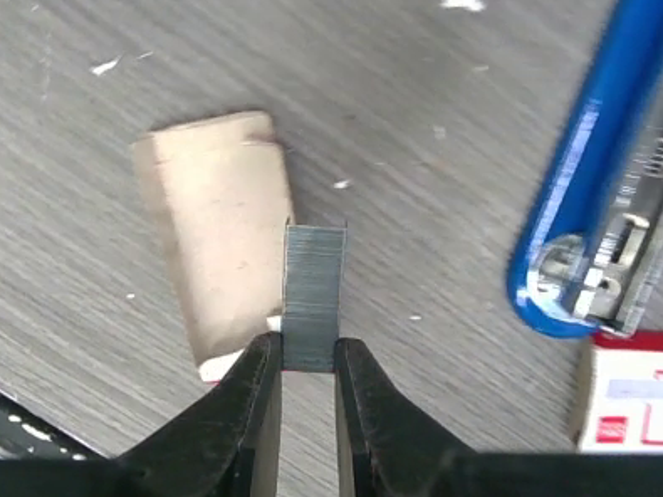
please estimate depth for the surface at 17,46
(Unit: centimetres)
I'd say 19.6 cm.
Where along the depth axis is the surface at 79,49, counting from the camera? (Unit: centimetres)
Its depth is about 19.6 cm.
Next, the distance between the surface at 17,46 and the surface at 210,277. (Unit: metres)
Just about 0.090 m.
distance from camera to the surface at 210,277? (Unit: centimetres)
Maybe 21.1 cm.
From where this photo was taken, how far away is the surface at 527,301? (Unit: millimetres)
I'd say 205 mm.
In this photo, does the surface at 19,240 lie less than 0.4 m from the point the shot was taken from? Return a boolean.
true
